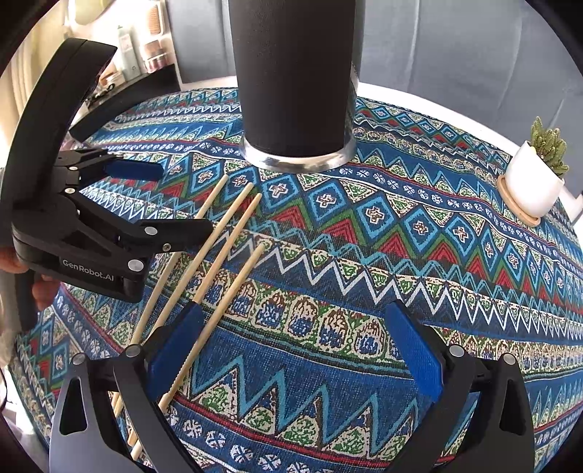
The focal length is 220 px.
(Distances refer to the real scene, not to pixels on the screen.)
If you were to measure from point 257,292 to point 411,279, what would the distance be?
0.093m

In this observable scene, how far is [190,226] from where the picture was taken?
0.411 ft

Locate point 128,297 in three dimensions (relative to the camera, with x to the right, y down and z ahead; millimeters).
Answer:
(-78, 26, 84)

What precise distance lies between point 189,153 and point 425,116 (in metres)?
0.339

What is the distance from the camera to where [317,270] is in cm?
12.9

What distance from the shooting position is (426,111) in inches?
12.85

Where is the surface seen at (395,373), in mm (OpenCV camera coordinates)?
(55, 68, 93)

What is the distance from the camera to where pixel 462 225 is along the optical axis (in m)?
0.144

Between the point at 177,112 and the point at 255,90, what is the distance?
0.253m

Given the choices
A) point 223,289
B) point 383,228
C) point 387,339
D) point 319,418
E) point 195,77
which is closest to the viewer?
point 319,418

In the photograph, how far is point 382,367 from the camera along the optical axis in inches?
3.76

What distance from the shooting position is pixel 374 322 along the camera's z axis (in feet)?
0.361

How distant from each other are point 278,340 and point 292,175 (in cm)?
12.9

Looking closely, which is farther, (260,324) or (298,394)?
(260,324)

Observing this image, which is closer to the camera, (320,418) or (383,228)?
(320,418)

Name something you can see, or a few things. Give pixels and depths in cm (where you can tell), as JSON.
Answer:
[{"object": "dark shelf", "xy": [153, 78], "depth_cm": 38.6}, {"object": "white pot", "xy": [532, 185]}, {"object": "round wooden coaster", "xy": [519, 213]}, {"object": "small cactus", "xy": [548, 145]}]

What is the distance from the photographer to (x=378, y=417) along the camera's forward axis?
8.0cm

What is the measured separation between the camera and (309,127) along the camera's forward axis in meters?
0.157
